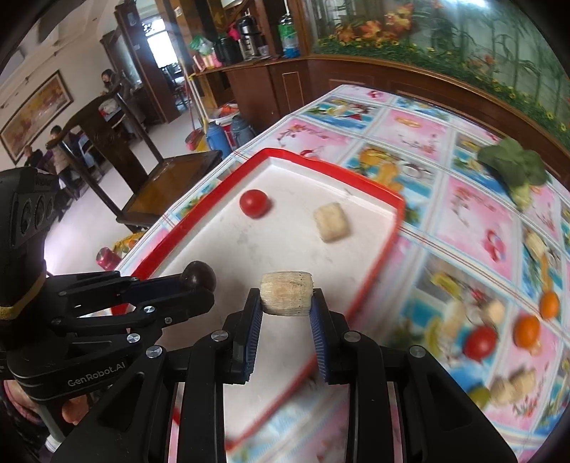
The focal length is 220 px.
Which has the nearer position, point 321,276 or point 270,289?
point 270,289

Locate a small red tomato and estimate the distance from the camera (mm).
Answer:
[254,203], 232 mm

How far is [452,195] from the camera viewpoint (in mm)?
218

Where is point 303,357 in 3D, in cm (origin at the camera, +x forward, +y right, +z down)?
(15.7, 1.6, 9.7)

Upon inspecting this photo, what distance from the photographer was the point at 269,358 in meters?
0.161

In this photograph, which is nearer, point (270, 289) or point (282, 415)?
point (270, 289)

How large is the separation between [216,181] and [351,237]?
200 mm

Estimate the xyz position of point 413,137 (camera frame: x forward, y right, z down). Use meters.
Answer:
(0.297, 0.223, -0.171)

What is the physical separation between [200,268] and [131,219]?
809mm

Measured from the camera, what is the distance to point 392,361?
0.200ft

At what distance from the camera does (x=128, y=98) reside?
222.9 cm

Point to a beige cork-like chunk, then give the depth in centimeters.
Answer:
(287, 292), 10.7 centimeters

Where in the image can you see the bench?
(474, 221)

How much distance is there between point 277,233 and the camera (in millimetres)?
231

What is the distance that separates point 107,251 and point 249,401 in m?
0.606

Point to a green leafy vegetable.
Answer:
(513, 167)

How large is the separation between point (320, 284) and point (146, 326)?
0.145m

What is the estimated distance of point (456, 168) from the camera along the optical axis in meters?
0.242

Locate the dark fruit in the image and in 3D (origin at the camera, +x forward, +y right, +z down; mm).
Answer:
(198,278), at (142, -59, 28)

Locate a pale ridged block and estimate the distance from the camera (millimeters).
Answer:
[331,222], 192 millimeters

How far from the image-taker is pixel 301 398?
0.139m

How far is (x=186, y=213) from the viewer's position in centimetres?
27.1

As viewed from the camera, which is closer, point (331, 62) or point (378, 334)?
point (378, 334)
